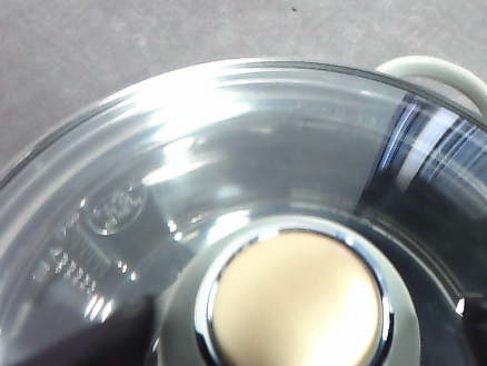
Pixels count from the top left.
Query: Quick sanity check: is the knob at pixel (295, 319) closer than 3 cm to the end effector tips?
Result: Yep
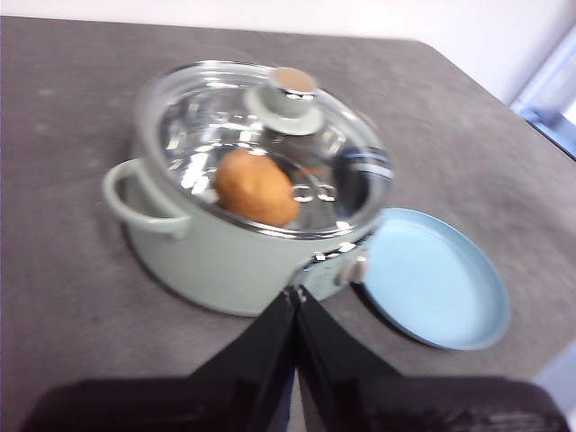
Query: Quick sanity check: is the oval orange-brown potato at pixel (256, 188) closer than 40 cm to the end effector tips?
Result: Yep
